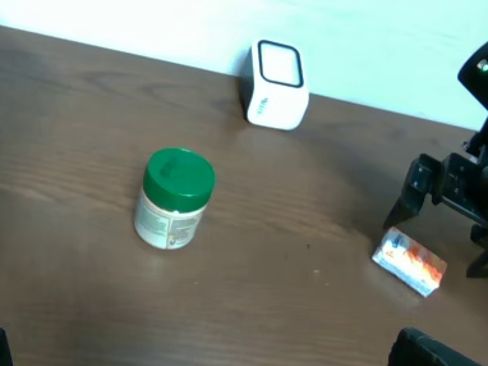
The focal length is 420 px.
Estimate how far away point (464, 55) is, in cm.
71.1
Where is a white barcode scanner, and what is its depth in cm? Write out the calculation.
Pixel: (275, 94)
Edge pixels: (274, 42), (274, 127)
Size in the image = 127 - 42 = 85 px
Physical size ≈ 13.1 cm
Distance = focal length * physical size / size in the image = 420 * 13.1 / 85 = 64.7 cm
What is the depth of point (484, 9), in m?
0.655
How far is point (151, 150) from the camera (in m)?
0.527
